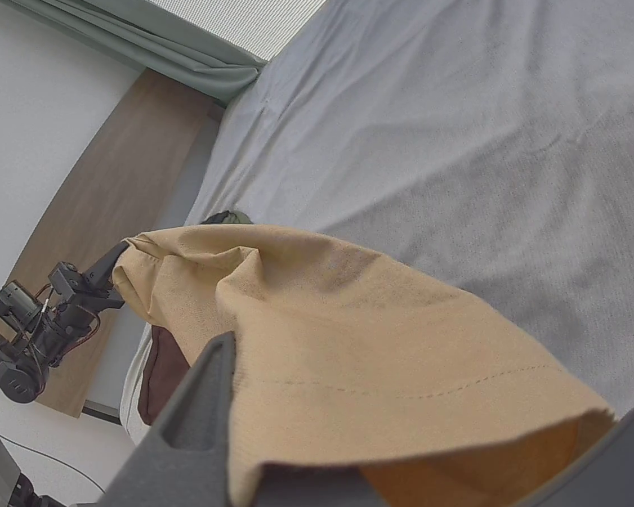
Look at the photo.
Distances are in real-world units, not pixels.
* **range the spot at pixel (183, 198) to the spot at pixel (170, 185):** 76 millimeters
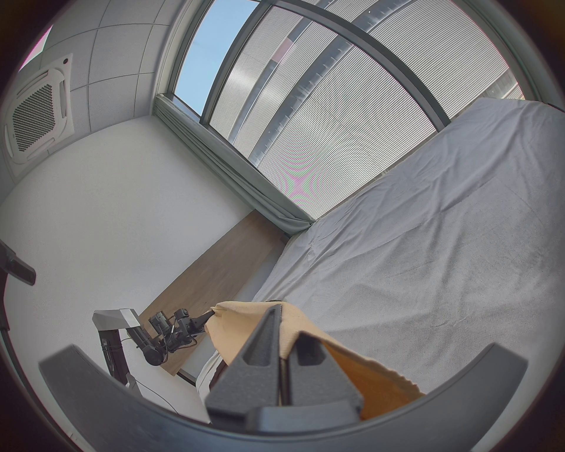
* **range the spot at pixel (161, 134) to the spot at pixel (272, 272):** 2014 millimeters
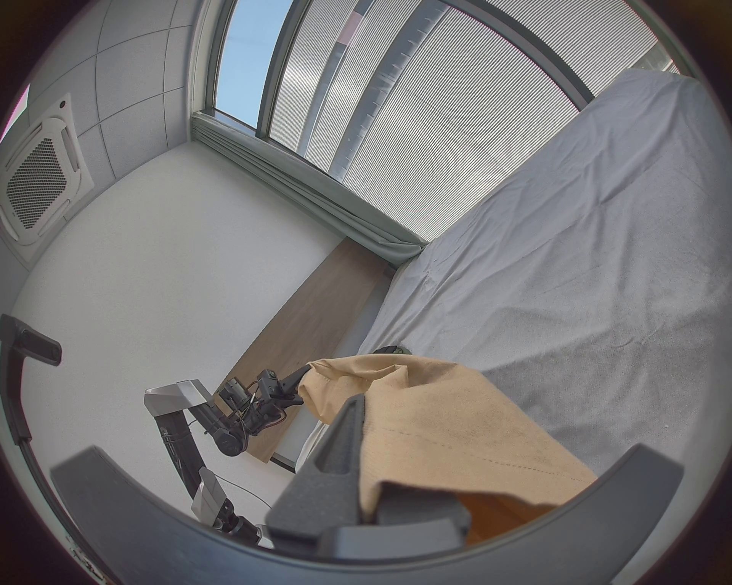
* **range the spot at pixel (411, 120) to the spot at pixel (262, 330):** 1411 millimeters
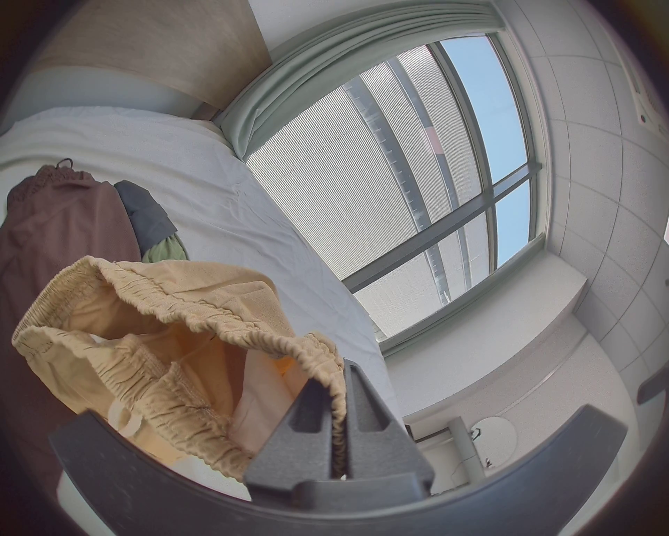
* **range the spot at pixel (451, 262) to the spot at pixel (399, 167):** 1093 millimeters
